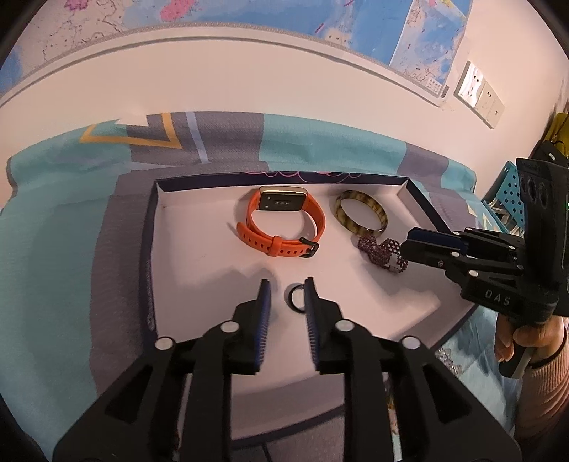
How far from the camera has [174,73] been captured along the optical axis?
17.5 cm

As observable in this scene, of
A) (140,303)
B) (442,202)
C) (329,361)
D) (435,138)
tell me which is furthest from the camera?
(435,138)

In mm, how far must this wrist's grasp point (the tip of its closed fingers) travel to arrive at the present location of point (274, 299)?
23

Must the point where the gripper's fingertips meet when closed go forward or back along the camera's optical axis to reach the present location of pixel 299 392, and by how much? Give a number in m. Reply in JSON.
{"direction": "back", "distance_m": 0.022}

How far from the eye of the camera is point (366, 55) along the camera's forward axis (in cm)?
20.6

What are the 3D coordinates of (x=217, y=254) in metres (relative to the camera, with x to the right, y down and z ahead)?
(-0.052, 0.019, 0.158)

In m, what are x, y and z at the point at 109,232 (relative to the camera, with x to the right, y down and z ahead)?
(-0.149, 0.003, 0.140)

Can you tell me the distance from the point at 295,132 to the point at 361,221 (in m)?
0.14

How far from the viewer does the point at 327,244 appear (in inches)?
7.47

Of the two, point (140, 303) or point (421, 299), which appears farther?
point (421, 299)

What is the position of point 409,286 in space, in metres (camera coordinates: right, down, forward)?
(0.118, 0.055, 0.182)

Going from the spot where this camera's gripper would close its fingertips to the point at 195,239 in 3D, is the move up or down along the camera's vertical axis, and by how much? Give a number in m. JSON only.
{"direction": "up", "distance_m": 0.027}

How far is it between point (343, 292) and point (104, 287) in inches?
7.24

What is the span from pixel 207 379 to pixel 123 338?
0.10 meters

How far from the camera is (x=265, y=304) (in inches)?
4.00

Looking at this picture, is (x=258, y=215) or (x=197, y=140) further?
(x=197, y=140)

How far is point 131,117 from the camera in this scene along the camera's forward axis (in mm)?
187

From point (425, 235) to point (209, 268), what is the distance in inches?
7.03

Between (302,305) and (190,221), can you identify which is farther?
(190,221)

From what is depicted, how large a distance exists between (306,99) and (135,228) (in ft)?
0.81

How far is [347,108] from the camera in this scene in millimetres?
270

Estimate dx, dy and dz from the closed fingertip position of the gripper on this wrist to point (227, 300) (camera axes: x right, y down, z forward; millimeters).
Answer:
(-39, 13, 7)

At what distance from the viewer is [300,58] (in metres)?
0.20

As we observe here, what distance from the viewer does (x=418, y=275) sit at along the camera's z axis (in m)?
0.19

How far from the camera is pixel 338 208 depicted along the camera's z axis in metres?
0.21

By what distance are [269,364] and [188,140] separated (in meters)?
0.24

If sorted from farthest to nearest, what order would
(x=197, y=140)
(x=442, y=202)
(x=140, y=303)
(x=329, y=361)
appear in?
1. (x=442, y=202)
2. (x=197, y=140)
3. (x=140, y=303)
4. (x=329, y=361)
